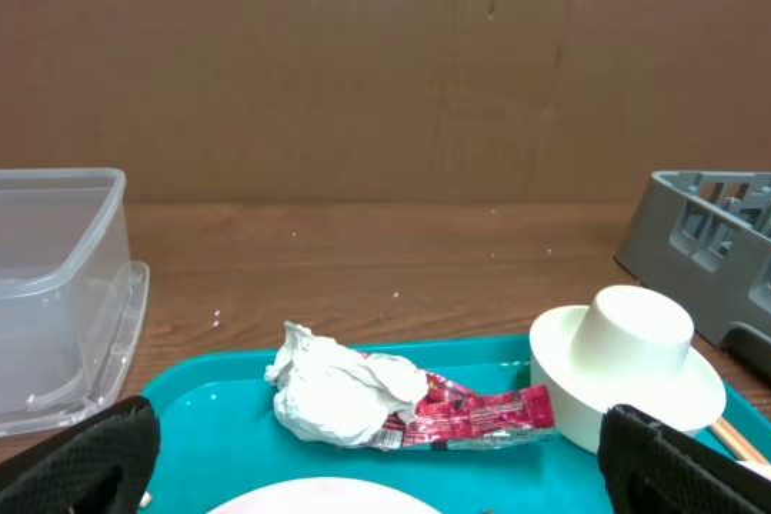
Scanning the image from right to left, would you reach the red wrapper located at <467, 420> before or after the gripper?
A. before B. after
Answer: A
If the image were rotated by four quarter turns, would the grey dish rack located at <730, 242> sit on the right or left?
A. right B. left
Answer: A
